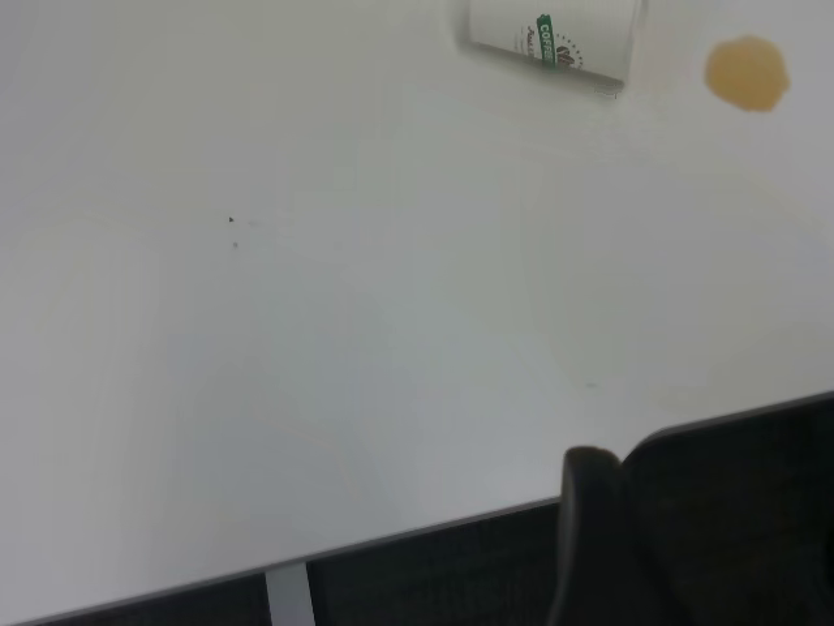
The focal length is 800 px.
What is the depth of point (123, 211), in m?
0.558
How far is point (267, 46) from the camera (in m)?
0.622
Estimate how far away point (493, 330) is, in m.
0.518
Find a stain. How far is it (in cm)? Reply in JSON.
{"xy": [746, 65], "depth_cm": 61.1}
